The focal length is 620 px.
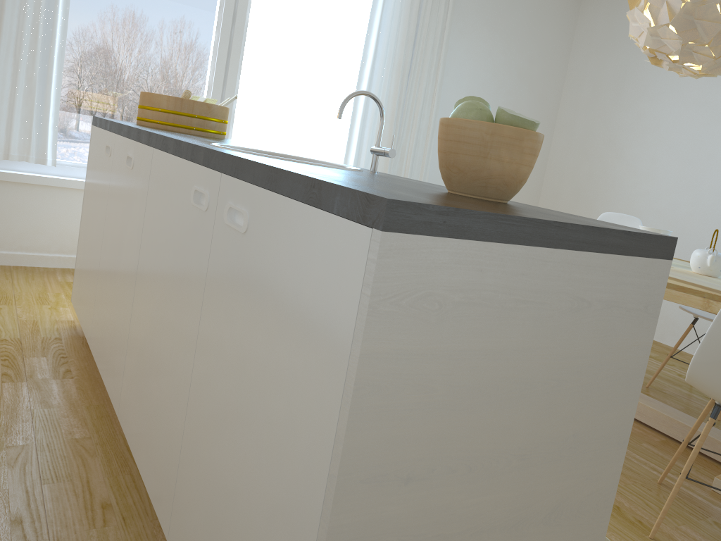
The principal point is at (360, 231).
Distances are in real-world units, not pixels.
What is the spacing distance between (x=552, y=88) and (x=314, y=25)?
234 centimetres

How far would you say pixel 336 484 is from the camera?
2.58 ft

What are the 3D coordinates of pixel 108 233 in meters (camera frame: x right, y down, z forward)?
(-0.89, 0.01, 2.22)

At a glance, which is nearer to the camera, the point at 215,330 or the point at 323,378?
the point at 323,378

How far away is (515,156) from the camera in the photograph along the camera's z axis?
3.76 feet

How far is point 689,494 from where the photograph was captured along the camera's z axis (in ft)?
7.36

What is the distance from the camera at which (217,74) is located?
4080 mm

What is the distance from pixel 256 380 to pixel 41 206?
316cm

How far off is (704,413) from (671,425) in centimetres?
69

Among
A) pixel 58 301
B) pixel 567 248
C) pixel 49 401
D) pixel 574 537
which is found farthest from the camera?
pixel 58 301

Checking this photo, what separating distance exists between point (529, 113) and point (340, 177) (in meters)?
4.76

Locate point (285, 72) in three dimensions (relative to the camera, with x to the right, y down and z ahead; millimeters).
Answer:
(-523, -1108, 4347)

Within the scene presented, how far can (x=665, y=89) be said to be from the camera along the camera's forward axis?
477 centimetres

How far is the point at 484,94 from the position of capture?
5165 millimetres

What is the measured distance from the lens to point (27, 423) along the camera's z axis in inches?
75.8

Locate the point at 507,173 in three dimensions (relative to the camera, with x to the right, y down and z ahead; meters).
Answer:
(0.27, -0.11, 1.15)

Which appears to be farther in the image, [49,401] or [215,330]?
[49,401]

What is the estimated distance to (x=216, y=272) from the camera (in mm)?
1227

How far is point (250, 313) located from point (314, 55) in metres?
3.64

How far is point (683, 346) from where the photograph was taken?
449 cm

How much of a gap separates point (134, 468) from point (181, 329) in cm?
65

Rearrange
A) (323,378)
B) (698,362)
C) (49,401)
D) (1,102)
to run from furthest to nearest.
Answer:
(1,102) → (49,401) → (698,362) → (323,378)

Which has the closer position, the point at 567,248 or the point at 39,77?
the point at 567,248
